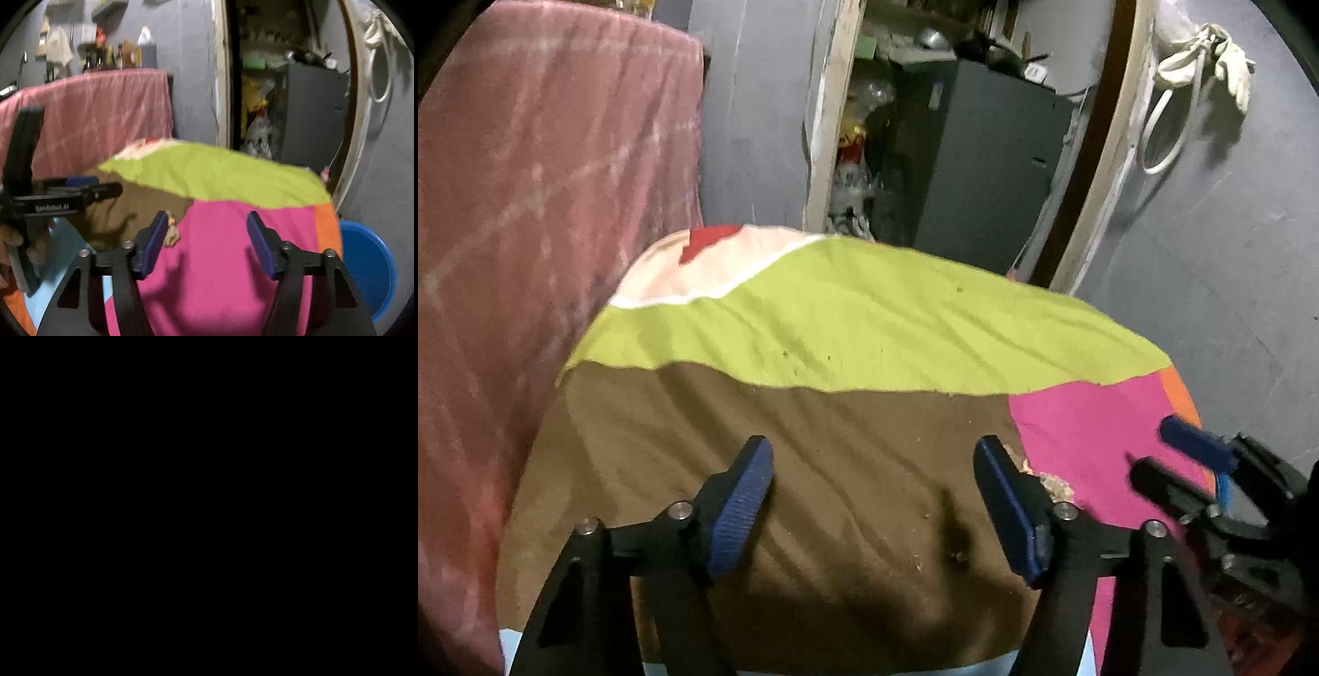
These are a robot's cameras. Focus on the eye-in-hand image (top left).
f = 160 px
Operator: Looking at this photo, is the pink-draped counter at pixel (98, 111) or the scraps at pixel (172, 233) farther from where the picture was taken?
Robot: That would be the pink-draped counter.
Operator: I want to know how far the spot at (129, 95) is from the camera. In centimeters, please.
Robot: Maybe 42.3 centimeters.
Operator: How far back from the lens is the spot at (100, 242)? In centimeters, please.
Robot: 14.9 centimeters, roughly.
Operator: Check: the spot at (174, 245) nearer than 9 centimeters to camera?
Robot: no
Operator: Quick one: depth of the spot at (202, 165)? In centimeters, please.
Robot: Close to 30.6 centimeters.
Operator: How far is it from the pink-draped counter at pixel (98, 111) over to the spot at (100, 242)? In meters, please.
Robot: Approximately 0.349 meters.
